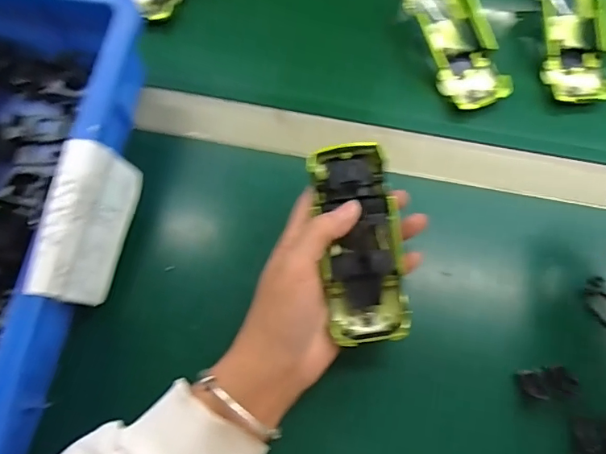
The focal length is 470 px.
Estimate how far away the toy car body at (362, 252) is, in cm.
31.7
